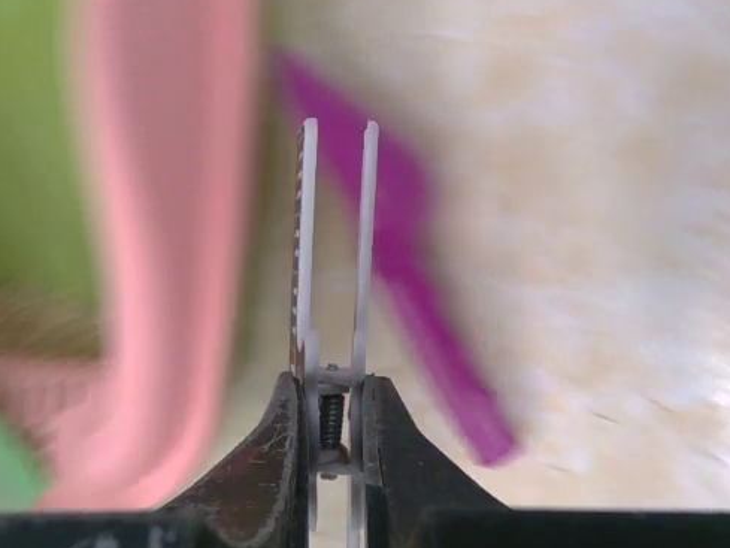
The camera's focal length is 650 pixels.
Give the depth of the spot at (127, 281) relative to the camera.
About 10.2 inches.
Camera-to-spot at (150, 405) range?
About 10.8 inches.
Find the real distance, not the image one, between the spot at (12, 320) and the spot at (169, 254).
About 8.2 inches.
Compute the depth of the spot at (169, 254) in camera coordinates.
About 10.5 inches.
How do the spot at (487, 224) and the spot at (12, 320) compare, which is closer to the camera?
The spot at (487, 224).
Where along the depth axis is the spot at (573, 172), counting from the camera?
About 12.5 inches.
